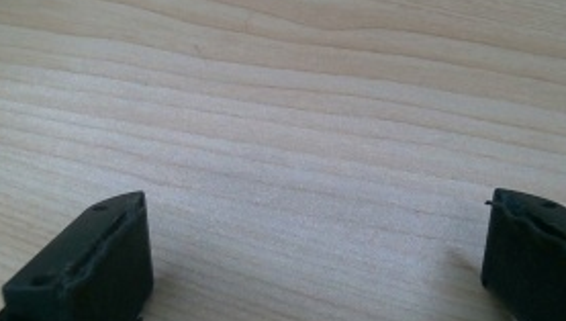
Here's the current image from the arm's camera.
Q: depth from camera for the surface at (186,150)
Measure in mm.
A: Its depth is about 120 millimetres.
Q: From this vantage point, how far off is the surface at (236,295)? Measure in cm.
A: Close to 9.9 centimetres.
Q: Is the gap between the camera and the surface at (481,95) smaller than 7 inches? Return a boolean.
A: true
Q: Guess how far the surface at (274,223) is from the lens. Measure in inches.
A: It's about 4.3 inches away.
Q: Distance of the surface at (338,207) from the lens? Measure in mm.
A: About 112 millimetres.
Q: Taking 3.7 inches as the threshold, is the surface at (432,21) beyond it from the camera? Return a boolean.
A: true
